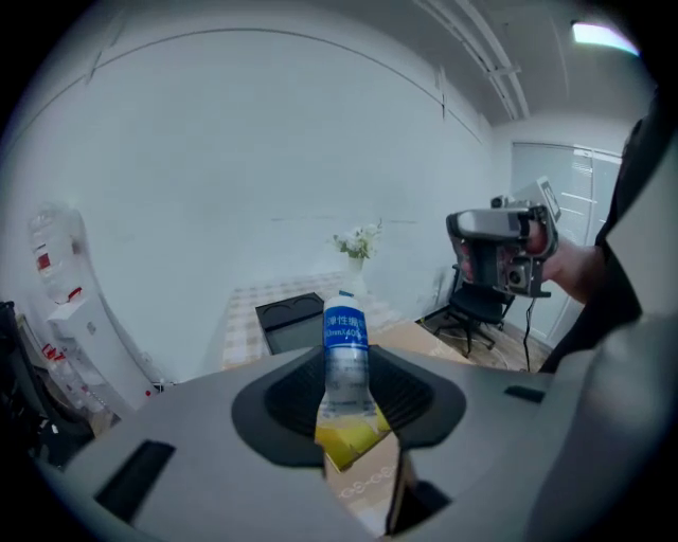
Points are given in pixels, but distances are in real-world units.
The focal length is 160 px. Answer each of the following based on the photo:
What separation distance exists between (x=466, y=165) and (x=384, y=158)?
1.15 metres

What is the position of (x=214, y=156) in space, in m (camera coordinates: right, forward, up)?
(-0.541, 0.492, 0.489)

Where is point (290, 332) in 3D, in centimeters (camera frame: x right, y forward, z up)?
(-12.8, 38.4, -16.3)

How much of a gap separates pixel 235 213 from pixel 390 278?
3.470ft

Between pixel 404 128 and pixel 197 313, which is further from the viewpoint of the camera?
pixel 404 128

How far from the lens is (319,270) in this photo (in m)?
0.90

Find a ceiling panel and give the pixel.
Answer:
[604, 37]

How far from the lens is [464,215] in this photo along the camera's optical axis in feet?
0.42

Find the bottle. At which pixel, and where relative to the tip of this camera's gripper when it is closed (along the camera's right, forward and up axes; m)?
(344, 348), offset (-0.005, -0.003, -0.003)

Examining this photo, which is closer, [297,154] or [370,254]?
[370,254]

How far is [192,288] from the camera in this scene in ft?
2.05

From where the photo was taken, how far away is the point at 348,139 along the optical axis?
0.71 meters

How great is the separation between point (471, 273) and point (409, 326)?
39.3 cm

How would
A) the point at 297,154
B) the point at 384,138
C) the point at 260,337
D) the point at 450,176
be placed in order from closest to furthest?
the point at 260,337 < the point at 297,154 < the point at 384,138 < the point at 450,176

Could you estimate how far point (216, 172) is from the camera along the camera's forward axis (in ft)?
1.72

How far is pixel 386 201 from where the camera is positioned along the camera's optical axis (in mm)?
943

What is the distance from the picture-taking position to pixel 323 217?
2.668 ft

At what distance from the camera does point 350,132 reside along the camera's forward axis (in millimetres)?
699

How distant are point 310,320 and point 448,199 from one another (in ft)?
4.97
